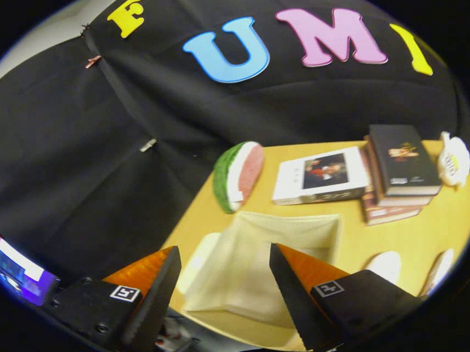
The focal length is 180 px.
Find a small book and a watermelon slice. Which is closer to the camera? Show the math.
Small book: at (321, 178), depth ≈ 45.2 cm
Watermelon slice: at (240, 162), depth ≈ 58.3 cm
Compare the depths: 45.2 < 58.3
Closer: small book
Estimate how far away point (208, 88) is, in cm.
72.0
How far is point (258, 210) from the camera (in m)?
0.55
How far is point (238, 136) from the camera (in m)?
0.85
